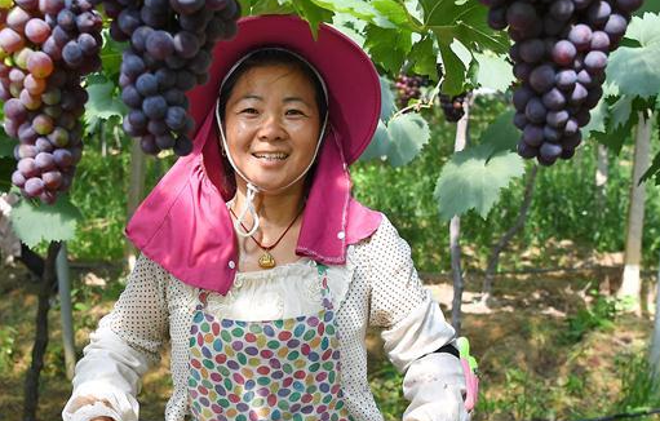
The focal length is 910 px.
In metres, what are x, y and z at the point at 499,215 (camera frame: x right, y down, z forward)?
(1.08, 0.03, 5.83)

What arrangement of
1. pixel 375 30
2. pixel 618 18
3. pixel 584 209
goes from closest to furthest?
pixel 618 18 → pixel 375 30 → pixel 584 209

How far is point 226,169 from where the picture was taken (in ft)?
6.12

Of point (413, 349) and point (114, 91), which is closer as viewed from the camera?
point (413, 349)

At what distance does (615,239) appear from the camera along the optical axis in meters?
5.66

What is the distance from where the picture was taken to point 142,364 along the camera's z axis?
6.02 ft

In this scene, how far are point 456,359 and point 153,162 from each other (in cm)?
373

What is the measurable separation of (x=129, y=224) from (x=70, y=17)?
892 mm

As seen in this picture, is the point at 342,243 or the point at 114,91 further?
the point at 114,91

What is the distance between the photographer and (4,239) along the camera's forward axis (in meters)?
4.71

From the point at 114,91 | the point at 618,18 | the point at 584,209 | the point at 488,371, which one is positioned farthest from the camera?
the point at 584,209

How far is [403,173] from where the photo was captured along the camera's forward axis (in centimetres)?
693

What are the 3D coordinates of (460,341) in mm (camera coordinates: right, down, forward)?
(260, 261, 1807)

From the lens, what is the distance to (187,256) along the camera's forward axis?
1.76 m

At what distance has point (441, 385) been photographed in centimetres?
169

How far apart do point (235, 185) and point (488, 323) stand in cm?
285

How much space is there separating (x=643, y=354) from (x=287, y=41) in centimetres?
300

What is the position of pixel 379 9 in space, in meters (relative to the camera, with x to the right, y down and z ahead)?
(0.06, -0.25, 1.16)

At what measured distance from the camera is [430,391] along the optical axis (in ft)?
5.54

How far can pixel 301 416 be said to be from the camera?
183cm

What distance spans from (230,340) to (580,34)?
1065 mm

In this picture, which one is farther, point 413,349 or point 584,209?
point 584,209

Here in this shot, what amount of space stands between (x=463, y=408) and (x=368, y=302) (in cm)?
33
